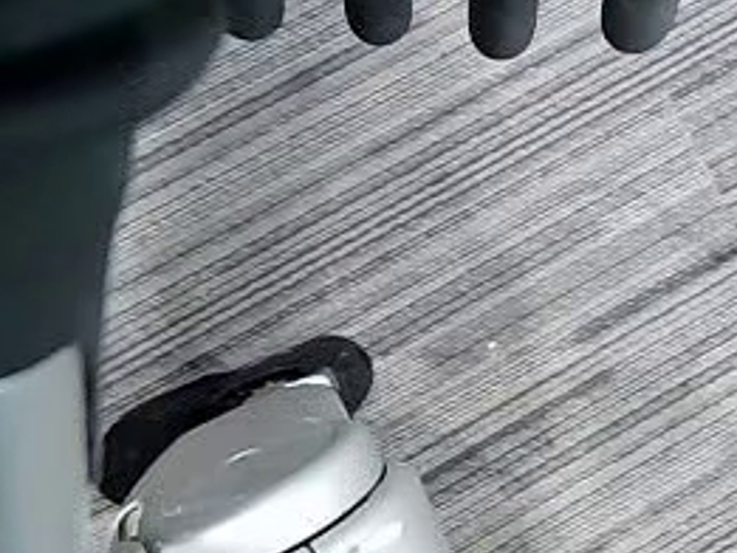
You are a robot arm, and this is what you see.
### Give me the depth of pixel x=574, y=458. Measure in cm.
56.9 cm

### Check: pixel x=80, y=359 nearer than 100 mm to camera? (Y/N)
Y

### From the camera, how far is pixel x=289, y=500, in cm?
26.6 cm

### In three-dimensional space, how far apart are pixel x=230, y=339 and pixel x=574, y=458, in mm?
233 mm

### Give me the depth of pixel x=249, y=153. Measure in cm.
55.8 cm

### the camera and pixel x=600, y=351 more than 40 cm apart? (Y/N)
Y

